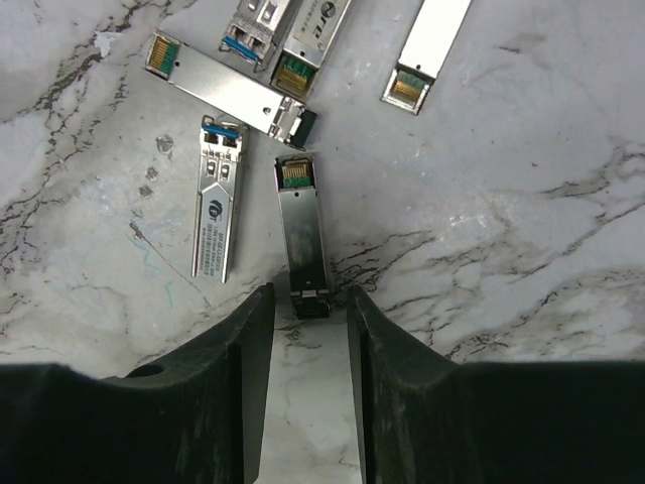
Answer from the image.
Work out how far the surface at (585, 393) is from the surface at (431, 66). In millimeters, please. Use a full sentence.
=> The direct distance between the surface at (585, 393) and the surface at (431, 66) works out to 112 mm.
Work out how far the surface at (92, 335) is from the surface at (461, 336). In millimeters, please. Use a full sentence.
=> The direct distance between the surface at (92, 335) and the surface at (461, 336) works out to 152 mm.
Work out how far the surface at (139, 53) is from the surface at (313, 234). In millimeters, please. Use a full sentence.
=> The direct distance between the surface at (139, 53) and the surface at (313, 234) works out to 85 mm.
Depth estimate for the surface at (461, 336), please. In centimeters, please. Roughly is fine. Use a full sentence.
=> The distance between the lens and the surface at (461, 336) is 15 cm.
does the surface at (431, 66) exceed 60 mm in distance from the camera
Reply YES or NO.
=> YES
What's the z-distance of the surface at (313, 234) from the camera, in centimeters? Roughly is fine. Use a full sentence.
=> The z-distance from the camera to the surface at (313, 234) is 14 cm.
